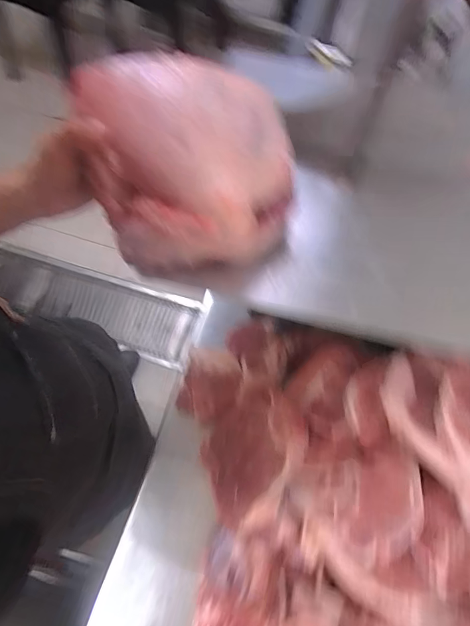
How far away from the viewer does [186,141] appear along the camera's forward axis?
1.084 feet

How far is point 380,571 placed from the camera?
1.484ft

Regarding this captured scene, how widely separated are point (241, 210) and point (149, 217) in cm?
8.5

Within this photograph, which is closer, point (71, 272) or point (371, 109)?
point (371, 109)

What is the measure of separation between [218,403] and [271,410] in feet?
0.329

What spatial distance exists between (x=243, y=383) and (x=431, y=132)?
0.443 metres

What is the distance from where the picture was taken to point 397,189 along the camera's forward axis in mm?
473

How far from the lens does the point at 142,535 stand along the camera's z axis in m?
0.649

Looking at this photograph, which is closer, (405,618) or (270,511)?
(405,618)

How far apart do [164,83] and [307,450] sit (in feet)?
1.724

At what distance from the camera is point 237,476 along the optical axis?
1.927 ft

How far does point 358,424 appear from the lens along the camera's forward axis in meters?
0.550

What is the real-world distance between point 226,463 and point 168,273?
35.0 centimetres

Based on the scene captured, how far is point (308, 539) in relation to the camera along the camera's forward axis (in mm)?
545

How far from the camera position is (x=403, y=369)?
519 millimetres

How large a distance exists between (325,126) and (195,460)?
22.17 inches

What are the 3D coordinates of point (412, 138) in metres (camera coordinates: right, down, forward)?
(0.215, -0.211, 0.463)

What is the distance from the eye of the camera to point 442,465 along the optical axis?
1.504 ft

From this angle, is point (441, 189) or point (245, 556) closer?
point (441, 189)

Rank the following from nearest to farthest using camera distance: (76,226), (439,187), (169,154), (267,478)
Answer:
(169,154), (439,187), (267,478), (76,226)

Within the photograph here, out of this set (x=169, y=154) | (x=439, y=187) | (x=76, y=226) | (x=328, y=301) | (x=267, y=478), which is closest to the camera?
(x=169, y=154)

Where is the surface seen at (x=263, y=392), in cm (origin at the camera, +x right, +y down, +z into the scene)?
(4.7, 12.9, 61.7)

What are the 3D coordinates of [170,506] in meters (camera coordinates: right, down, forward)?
(-0.112, 0.335, 0.660)
